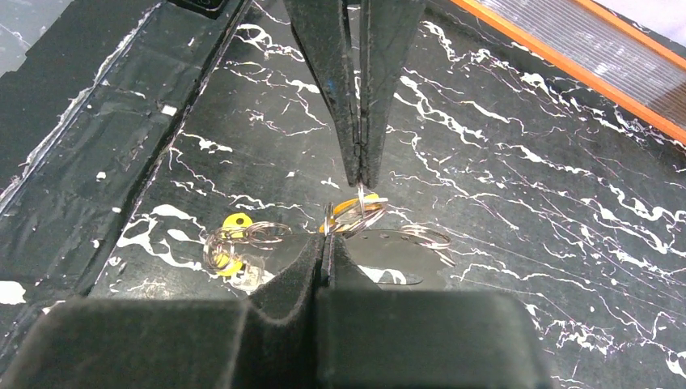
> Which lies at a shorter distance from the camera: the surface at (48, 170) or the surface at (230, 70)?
The surface at (48, 170)
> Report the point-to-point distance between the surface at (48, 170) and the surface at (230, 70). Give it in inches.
6.4 inches
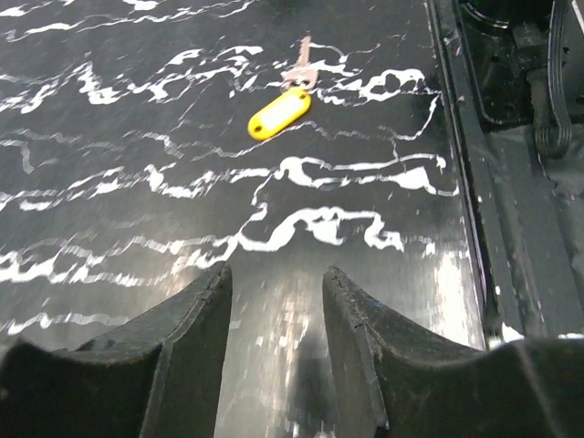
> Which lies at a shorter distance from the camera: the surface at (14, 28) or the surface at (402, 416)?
The surface at (402, 416)
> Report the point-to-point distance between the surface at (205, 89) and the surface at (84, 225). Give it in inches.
5.4 inches
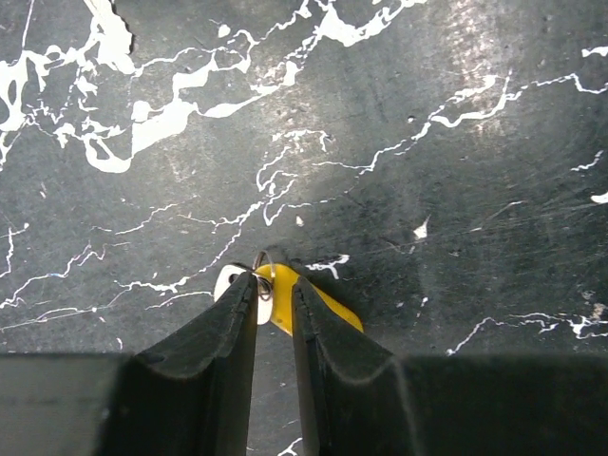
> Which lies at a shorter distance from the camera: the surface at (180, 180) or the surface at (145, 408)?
The surface at (145, 408)
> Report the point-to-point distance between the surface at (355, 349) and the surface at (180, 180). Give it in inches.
4.1 inches
